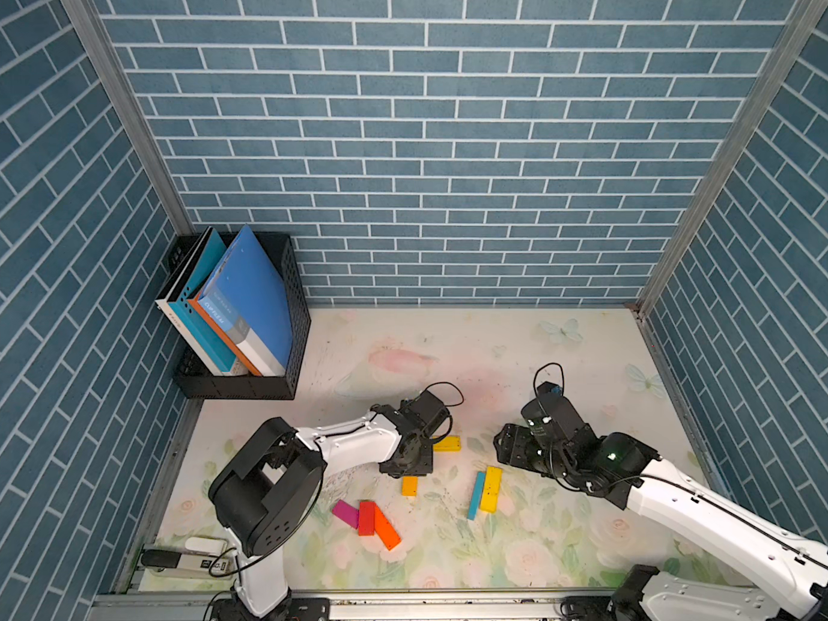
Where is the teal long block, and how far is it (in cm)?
(478, 487), 87.8 cm
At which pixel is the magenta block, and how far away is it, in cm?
(341, 510), 87.2 cm
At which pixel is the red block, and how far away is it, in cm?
(367, 520), 84.3 cm
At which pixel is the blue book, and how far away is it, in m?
(249, 294), 1.023 m
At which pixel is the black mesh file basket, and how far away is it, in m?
(193, 375), 1.053 m
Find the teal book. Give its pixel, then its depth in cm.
(175, 300), 81.4 cm
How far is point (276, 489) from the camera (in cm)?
48.2
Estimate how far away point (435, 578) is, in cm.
80.3
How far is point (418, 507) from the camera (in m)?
0.88
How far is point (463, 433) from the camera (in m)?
0.99
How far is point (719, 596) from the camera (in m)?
0.56
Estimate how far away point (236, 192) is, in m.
1.00
